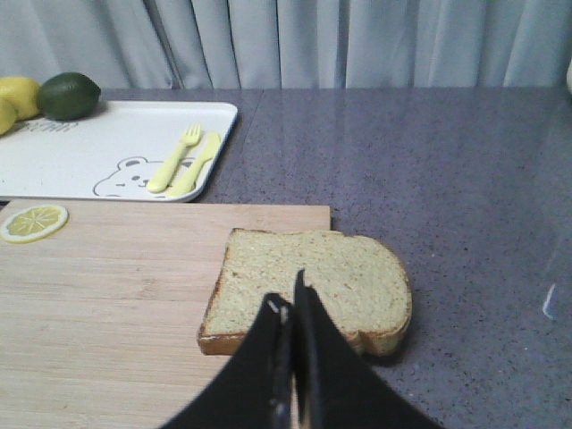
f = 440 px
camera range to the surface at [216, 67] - 74.3 cm
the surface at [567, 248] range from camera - 39.2 cm
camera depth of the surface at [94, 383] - 28.2 cm
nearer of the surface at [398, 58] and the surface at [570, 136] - the surface at [570, 136]
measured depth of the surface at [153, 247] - 39.1 cm
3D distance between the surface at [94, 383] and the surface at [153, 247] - 13.3 cm
